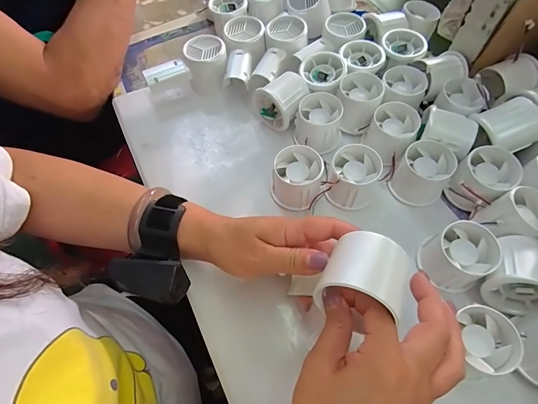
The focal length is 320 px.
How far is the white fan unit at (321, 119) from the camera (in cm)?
38.4
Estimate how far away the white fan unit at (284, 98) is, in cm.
39.9
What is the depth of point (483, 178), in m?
0.31
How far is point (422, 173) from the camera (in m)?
0.33
